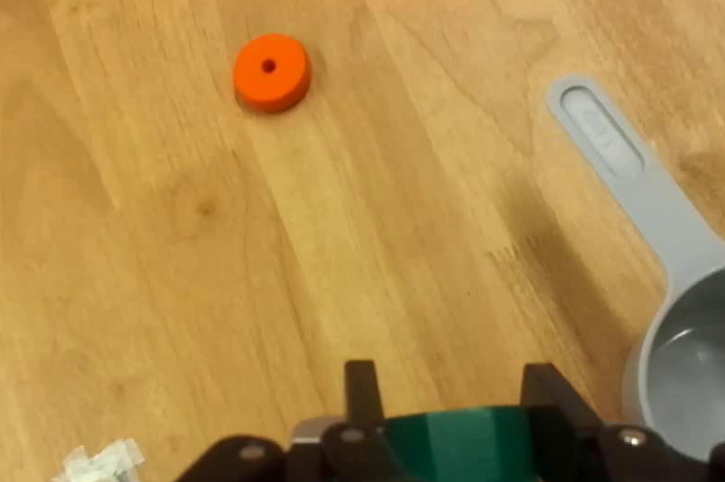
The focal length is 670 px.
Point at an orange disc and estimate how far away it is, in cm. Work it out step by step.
Pixel: (270, 75)
Opposite edges: (271, 34), (271, 112)
Size in the image = 112 − 34 = 78 px
Real size ≈ 3.8 cm
Distance = focal length × real size ÷ size in the image = 670 × 3.8 ÷ 78 = 32.6 cm
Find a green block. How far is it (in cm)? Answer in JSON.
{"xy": [460, 447], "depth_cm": 15.1}
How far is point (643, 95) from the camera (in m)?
0.287
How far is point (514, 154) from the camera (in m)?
0.294
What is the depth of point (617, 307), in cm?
27.5
